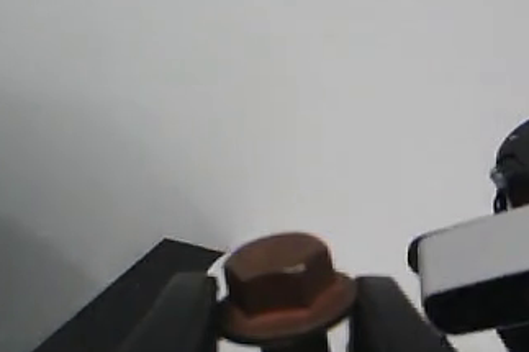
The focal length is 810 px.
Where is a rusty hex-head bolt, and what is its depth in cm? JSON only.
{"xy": [290, 293], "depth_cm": 10.6}
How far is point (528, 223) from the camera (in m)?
0.22
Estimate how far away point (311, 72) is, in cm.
69.1
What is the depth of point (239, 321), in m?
0.11
